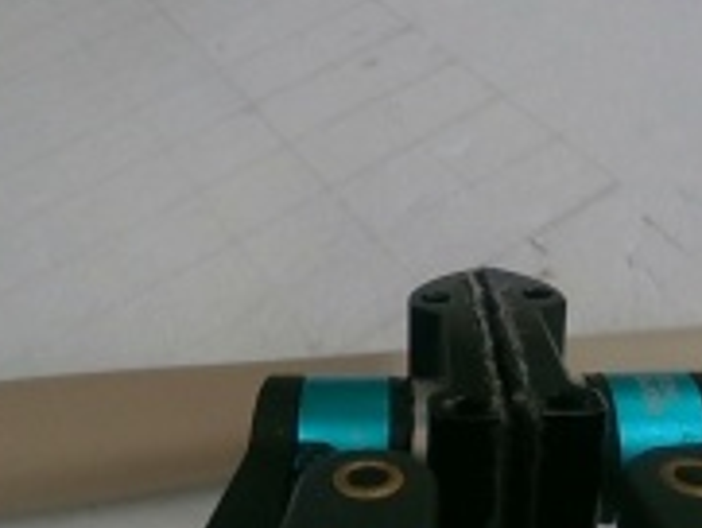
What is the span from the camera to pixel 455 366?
0.08m

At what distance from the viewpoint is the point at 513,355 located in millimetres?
84

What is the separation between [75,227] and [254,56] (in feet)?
0.22

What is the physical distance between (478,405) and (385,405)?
0.01 metres

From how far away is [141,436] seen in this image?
0.414 feet

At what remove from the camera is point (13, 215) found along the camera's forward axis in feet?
0.64

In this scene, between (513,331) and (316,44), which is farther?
(316,44)

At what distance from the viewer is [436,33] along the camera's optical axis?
8.53 inches

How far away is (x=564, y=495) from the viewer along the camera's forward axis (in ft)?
0.24

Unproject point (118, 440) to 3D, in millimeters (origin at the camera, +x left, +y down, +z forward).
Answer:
(35, 27, 127)

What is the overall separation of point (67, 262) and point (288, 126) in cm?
5.9

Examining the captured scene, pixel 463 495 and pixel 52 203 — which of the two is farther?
pixel 52 203

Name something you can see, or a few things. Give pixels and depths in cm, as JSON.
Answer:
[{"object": "spoon handle", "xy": [153, 421], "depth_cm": 12.7}]

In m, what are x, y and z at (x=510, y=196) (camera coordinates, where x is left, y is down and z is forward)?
(-0.033, -0.014, 0.174)

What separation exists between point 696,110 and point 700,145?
0.038 ft

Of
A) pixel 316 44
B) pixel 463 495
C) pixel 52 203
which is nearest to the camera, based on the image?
pixel 463 495

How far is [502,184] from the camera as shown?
0.18 metres

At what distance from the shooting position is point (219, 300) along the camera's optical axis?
168mm
